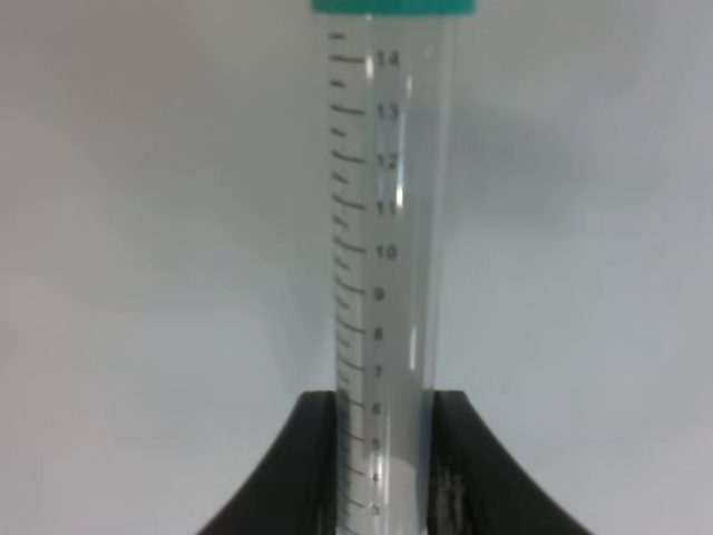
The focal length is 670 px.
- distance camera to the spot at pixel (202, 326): 178mm
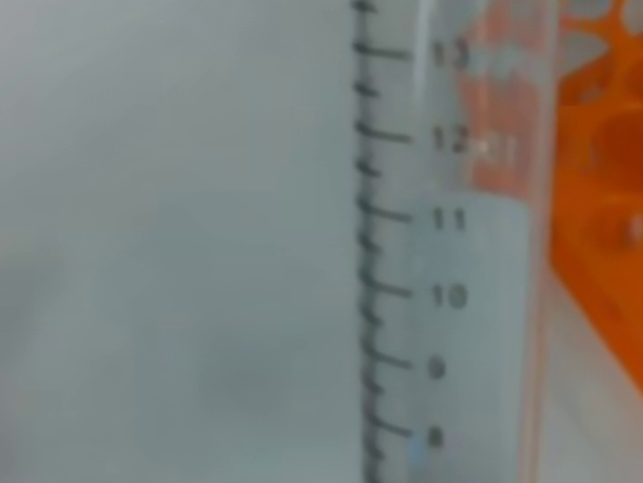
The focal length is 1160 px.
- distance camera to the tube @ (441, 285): 96mm
